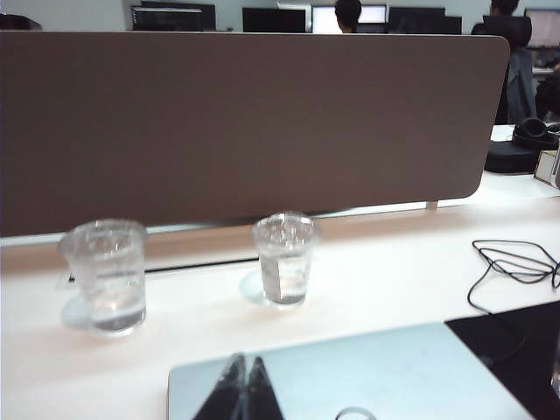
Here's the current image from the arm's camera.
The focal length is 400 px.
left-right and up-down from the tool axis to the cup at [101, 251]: 0.204 metres left, 0.180 metres down
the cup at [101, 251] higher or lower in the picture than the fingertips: higher
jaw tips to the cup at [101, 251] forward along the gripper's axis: 0.307 metres
